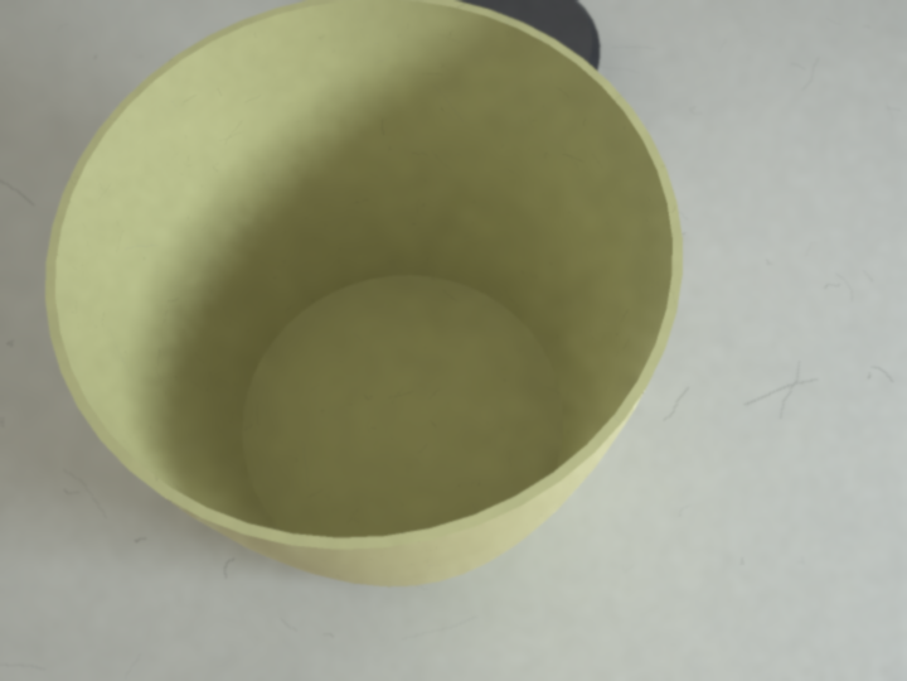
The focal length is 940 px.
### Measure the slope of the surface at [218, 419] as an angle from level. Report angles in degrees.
80

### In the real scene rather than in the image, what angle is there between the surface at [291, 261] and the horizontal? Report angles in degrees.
81

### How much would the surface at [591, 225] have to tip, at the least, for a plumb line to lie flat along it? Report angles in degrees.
6

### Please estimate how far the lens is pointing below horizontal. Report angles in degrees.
65

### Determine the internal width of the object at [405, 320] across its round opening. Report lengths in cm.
15.5

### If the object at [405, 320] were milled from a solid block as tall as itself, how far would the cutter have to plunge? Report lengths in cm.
13.5

